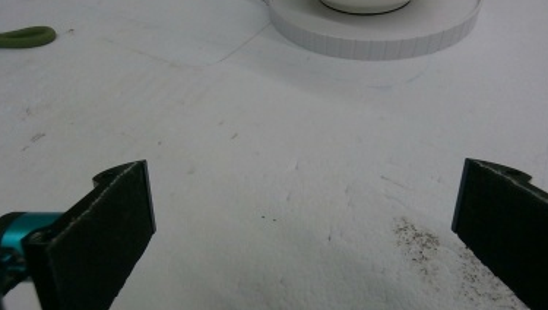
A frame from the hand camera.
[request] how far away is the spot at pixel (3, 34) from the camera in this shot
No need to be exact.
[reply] about 0.28 meters
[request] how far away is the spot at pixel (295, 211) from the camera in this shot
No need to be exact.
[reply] about 0.15 meters
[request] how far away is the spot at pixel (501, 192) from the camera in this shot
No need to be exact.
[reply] about 0.08 meters
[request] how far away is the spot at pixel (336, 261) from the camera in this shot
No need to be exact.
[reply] about 0.13 meters
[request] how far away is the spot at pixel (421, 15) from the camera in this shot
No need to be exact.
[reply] about 0.23 meters
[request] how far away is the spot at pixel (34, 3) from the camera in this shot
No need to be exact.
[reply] about 0.34 meters
